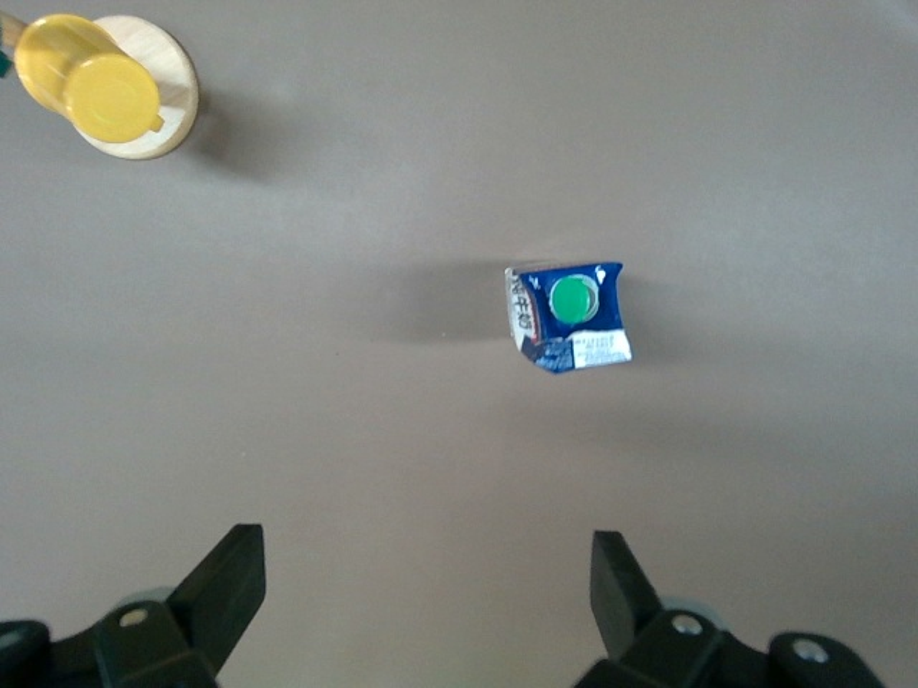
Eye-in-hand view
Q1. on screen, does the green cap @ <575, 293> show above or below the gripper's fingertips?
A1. Above.

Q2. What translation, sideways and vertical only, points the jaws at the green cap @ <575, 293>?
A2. Right by 86 mm, then up by 82 mm.

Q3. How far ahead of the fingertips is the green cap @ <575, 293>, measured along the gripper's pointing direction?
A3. 220 mm.

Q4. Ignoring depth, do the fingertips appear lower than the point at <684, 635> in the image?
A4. No.

